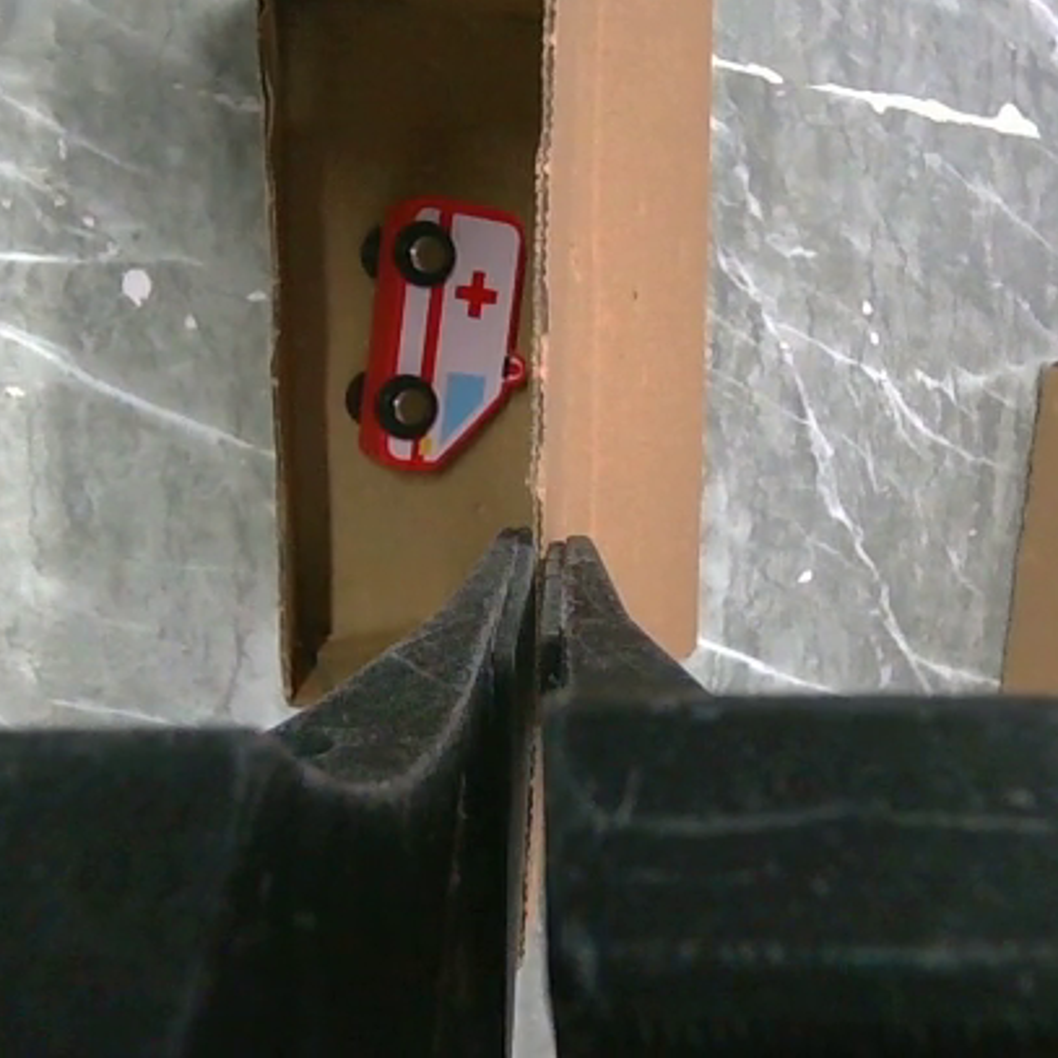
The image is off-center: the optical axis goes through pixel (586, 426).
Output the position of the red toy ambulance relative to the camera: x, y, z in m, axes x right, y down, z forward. -0.036, -0.042, 0.265
